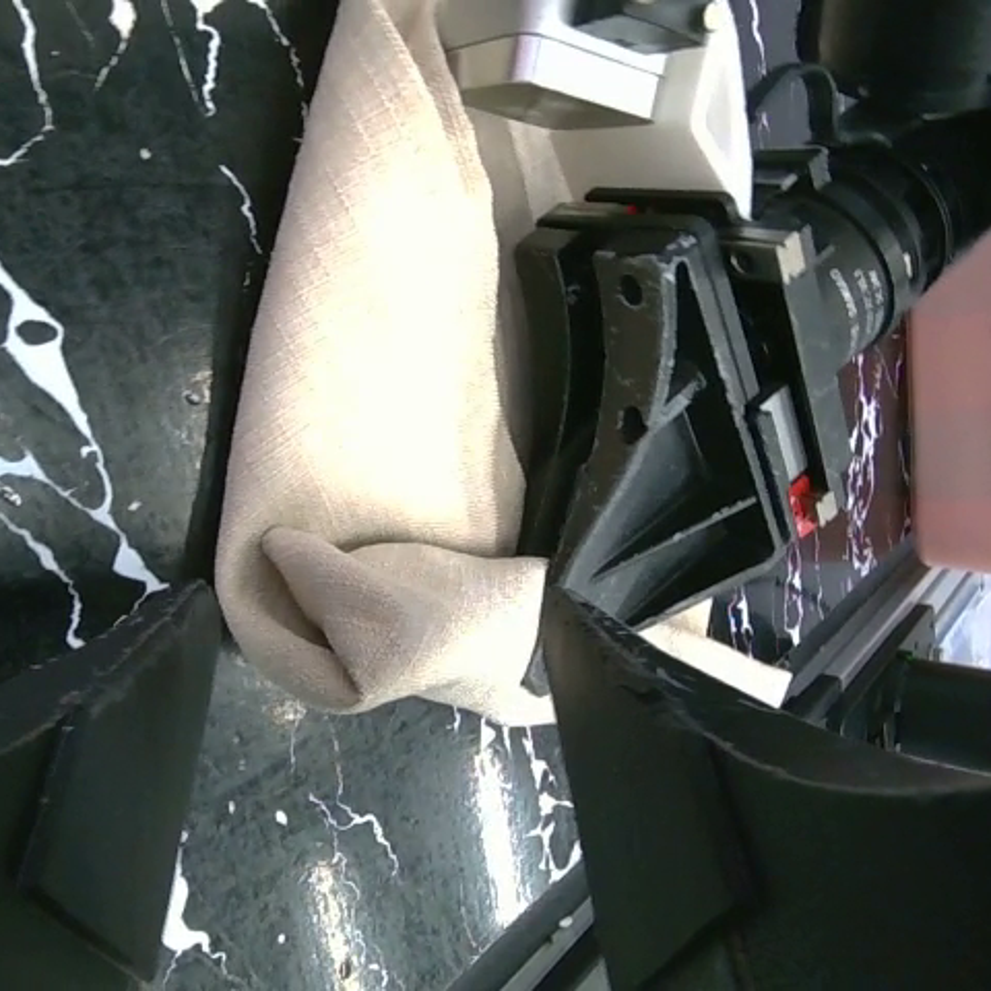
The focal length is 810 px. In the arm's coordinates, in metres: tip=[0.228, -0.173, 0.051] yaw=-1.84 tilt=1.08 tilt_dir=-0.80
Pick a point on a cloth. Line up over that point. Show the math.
Cloth: pixel (372, 579)
Spot straight below the gripper: (297, 594)
Gap right in the picture ≈ 0.014 m
Gap up in the picture ≈ 0.003 m
Picture right, in the arm's axes = (cos(yaw), sin(yaw)) = (cos(-1.84), sin(-1.84)) = (-0.266, -0.964)
Picture up, in the arm's axes = (-sin(yaw), cos(yaw)) = (0.964, -0.266)
Move = gap right × picture right + gap up × picture up = 0.014 × (-0.266, -0.964) + 0.003 × (0.964, -0.266) = (-0.001, -0.014) m
Goal = tip + move = (0.228, -0.173) + (-0.001, -0.014) = (0.227, -0.187) m
Distance to move = √((-0.001)² + (-0.014)²) = 0.014 m
Lined up already (within 0.02 m)? 0.014 < 0.02, so yes
